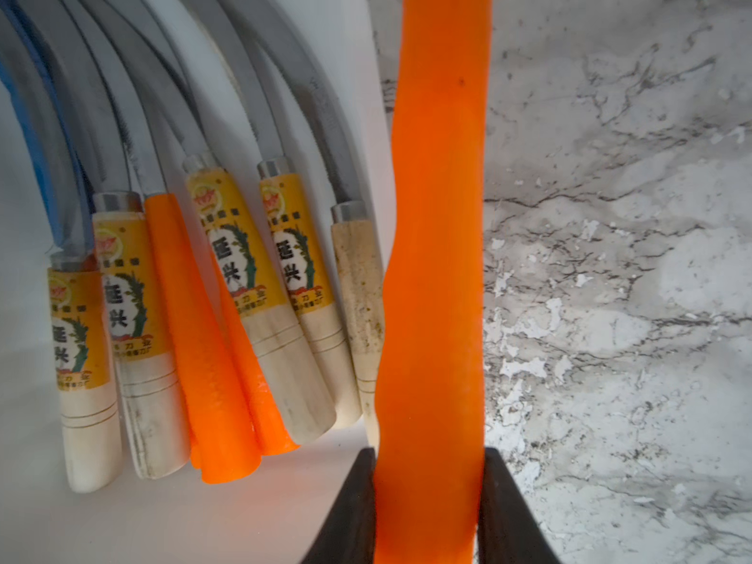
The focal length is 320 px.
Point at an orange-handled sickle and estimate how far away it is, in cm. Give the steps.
Pixel: (218, 411)
Opposite edges: (170, 194), (234, 480)
Apparent size = √((234 − 170)² + (480 − 194)²) = 293 px
Physical size ≈ 14.3 cm
Depth = focal length × physical size ÷ apparent size = 320 × 14.3 ÷ 293 = 15.6 cm
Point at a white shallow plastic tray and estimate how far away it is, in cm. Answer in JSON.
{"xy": [170, 525], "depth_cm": 18.4}
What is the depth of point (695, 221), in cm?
16.8
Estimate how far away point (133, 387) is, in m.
0.160
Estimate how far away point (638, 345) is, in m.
0.185
